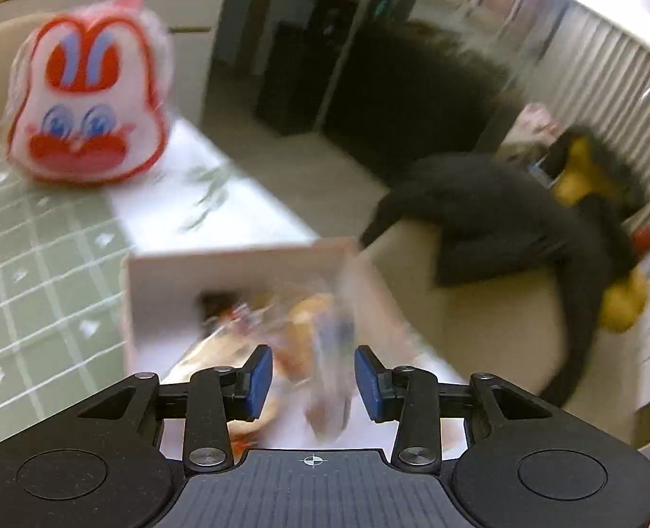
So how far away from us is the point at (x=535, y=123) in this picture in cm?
336 cm

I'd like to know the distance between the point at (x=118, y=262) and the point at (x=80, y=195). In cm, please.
12 cm

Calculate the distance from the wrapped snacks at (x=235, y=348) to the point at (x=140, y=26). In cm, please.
33 cm

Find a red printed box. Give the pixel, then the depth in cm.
no red printed box in view

